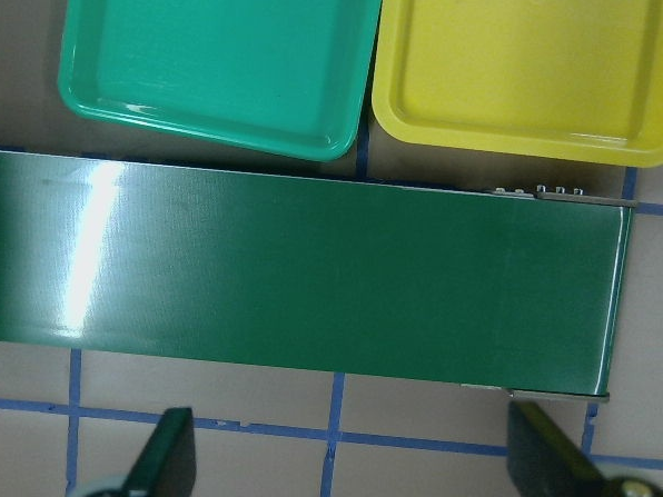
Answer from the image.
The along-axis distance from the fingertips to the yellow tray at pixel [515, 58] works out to 30.1 cm.
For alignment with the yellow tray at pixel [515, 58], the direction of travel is right.
